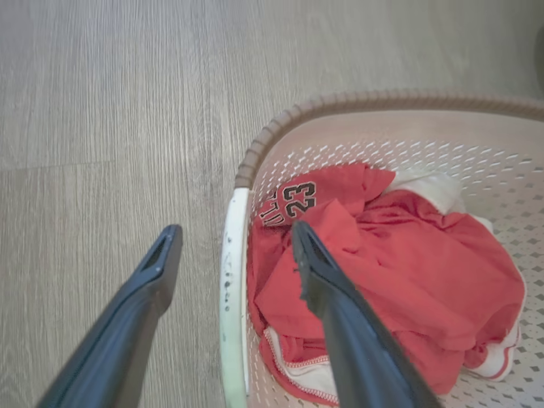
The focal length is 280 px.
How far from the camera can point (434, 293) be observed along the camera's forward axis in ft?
0.840

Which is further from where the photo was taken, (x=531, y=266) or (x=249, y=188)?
(x=531, y=266)

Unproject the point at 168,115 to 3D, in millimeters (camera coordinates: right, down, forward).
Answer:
(-124, -107, 317)

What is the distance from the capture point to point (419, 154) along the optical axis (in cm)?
25.9

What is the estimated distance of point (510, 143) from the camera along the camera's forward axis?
0.233 metres

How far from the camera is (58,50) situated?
307 mm

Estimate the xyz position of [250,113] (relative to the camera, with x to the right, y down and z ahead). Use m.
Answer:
(-0.027, -0.112, 0.335)

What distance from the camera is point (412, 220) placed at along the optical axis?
0.933ft

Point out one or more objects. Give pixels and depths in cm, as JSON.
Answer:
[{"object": "white handle", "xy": [231, 271], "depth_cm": 14.8}]

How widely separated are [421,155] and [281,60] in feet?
0.691

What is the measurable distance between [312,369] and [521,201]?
9.55 inches

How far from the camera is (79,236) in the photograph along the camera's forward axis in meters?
0.275

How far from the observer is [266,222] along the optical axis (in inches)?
10.63

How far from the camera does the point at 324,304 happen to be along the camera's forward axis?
0.080 metres

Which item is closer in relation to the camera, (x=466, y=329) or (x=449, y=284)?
(x=466, y=329)

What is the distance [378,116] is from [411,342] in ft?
0.628

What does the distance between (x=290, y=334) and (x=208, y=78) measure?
0.300m

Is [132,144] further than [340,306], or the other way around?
[132,144]
